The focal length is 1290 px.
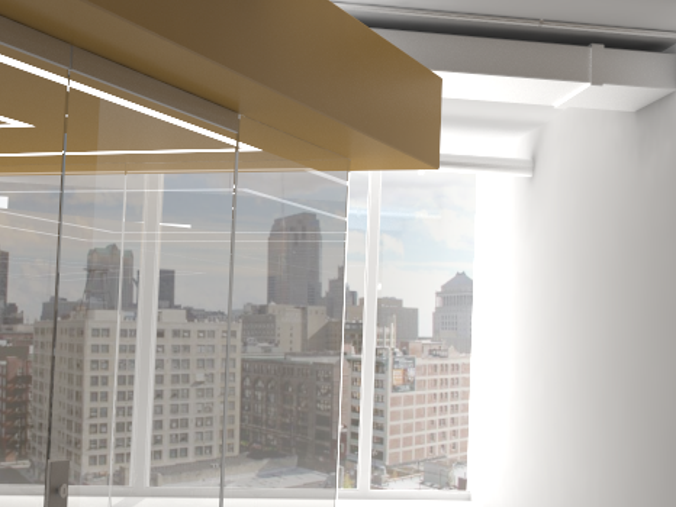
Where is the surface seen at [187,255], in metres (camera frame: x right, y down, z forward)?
(-0.83, 0.01, 7.24)

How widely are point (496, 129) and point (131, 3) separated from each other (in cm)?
934

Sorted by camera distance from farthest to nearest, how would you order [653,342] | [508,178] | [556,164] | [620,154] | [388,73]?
[508,178], [556,164], [620,154], [653,342], [388,73]

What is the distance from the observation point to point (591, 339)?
1216cm

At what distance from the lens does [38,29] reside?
5.95 meters

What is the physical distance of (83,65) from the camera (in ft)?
20.7

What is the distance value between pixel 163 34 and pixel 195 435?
7.96ft

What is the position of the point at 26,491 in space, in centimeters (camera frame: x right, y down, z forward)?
(-140, 108, 591)

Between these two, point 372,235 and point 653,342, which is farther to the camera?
point 372,235

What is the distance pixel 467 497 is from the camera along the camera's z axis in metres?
16.8

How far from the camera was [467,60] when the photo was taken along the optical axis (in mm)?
10101

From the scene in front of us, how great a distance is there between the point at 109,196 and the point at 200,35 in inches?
36.5

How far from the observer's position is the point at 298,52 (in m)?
7.36

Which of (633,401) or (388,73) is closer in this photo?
(388,73)

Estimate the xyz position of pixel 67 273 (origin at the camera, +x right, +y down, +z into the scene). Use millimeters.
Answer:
(-1273, 94, 6194)

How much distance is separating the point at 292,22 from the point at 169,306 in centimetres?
173

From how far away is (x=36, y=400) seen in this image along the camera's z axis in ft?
19.6

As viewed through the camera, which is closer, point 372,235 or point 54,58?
point 54,58

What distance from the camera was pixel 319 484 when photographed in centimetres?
890

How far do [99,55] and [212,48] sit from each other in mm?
549

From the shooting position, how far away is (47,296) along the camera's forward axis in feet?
19.8

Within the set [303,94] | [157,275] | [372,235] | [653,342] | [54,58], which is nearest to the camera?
[54,58]

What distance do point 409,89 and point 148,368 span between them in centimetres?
321
